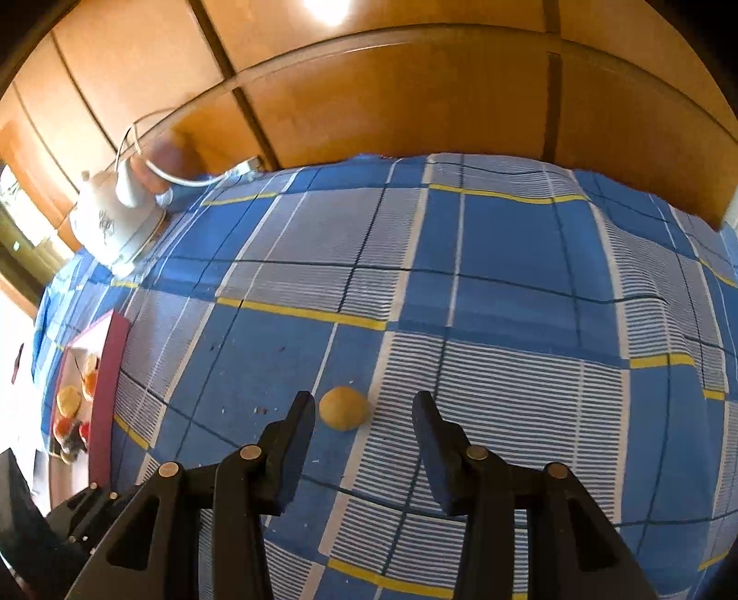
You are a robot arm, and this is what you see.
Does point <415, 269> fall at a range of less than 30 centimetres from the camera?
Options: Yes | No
Yes
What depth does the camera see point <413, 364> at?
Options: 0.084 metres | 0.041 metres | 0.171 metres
0.171 metres
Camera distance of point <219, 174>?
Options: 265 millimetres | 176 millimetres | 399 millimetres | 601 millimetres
399 millimetres
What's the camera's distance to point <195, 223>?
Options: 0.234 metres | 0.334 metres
0.334 metres
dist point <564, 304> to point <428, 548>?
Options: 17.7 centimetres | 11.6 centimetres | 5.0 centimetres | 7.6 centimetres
17.7 centimetres
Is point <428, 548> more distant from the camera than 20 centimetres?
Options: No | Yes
No
